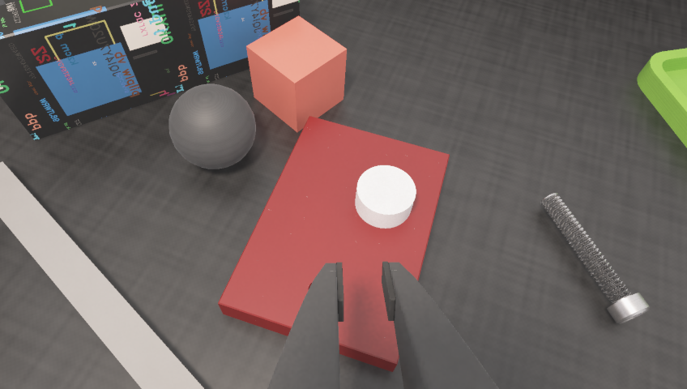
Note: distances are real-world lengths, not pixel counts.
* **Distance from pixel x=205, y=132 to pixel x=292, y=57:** 6.3 cm
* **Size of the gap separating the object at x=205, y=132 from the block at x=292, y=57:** 1.9 cm
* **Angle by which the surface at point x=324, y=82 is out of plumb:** 0°
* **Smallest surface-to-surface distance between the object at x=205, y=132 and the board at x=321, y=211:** 2.0 cm
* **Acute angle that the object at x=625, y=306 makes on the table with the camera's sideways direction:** 69°
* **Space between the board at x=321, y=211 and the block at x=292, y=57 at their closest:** 0.5 cm
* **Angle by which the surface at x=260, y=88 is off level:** 90°
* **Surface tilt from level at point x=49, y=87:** 90°
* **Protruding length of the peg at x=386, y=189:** 1.3 cm
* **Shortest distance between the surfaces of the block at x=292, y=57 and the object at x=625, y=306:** 12.6 cm
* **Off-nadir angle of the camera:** 33°
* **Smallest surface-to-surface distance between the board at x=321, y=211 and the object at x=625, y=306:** 5.1 cm
